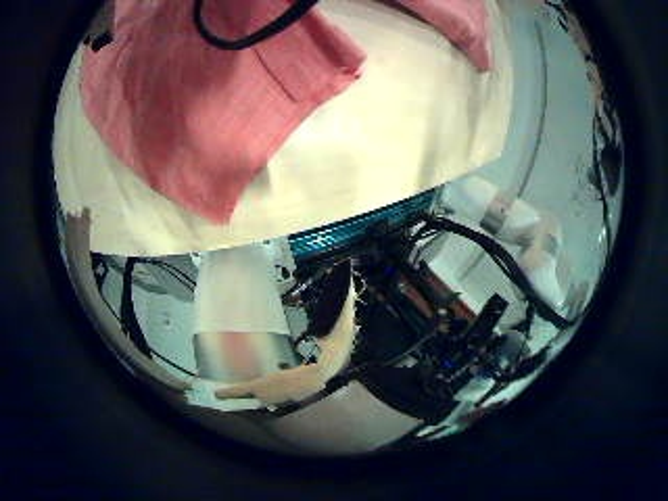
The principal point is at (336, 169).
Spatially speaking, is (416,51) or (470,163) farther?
(470,163)

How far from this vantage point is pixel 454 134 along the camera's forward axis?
0.200m

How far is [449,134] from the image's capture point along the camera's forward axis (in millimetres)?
195

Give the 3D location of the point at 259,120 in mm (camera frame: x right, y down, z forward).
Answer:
(-46, -30, 87)

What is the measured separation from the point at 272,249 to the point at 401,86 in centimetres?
23.5

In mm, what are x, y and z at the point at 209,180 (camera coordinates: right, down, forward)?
(-83, 7, 86)

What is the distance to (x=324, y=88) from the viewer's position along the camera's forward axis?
85 mm

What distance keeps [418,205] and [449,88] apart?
0.805 feet

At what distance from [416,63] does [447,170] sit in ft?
0.594

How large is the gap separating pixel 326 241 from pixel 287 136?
7.75 inches

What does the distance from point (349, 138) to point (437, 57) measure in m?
0.145

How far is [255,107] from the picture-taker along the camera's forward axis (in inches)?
3.29

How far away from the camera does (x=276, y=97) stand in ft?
0.281

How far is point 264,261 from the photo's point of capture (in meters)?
0.154

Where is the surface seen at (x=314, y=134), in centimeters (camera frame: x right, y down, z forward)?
(-1.7, -2.6, 11.7)

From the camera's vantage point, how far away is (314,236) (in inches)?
8.86

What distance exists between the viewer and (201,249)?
109 mm

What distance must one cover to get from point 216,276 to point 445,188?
0.414 meters

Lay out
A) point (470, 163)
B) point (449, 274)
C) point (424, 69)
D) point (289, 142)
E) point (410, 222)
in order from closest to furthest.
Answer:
point (289, 142), point (424, 69), point (470, 163), point (410, 222), point (449, 274)

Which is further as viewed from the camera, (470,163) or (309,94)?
(470,163)

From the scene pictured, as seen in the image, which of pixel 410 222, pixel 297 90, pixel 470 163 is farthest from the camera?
pixel 410 222

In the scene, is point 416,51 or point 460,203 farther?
point 460,203

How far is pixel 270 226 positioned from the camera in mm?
132
